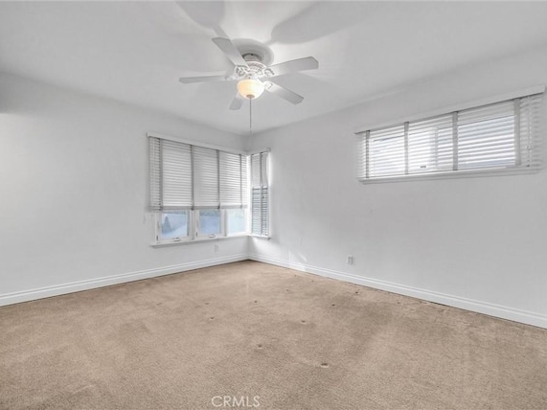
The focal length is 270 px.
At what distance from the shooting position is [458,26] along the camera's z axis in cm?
232

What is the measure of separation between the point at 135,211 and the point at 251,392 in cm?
320

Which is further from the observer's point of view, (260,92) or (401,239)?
(401,239)

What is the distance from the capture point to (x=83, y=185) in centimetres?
353

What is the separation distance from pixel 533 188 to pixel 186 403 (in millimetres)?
3407

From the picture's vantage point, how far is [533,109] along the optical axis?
267 centimetres

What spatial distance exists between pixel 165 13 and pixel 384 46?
191 cm

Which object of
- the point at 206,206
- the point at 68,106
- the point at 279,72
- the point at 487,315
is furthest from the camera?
the point at 206,206

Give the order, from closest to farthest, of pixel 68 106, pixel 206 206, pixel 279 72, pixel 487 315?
pixel 279 72 < pixel 487 315 < pixel 68 106 < pixel 206 206

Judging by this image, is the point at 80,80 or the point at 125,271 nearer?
the point at 80,80

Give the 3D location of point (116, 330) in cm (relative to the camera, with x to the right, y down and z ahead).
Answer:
(-141, 113, 242)

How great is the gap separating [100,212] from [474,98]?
15.4 feet

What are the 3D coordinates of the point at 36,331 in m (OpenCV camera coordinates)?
(-2.11, 1.13, 2.38)

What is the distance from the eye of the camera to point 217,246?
509 cm

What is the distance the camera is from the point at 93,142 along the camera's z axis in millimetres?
3616

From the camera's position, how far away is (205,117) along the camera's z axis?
4.50m

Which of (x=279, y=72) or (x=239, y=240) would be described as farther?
(x=239, y=240)

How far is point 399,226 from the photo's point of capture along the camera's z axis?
140 inches

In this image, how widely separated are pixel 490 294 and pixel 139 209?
447 centimetres

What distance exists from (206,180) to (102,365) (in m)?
3.41

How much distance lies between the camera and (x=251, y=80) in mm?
2526

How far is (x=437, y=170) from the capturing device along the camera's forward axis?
3.22 metres

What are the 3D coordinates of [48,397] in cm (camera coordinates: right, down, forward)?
(-134, 114, 159)
